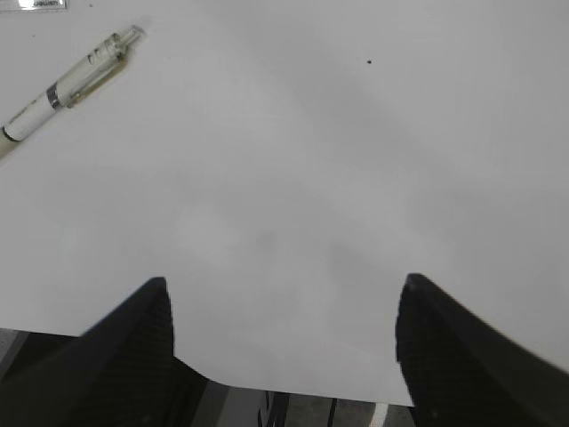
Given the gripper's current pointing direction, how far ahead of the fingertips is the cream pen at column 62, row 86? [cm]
14.6 centimeters
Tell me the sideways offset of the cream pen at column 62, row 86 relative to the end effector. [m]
0.116 meters left
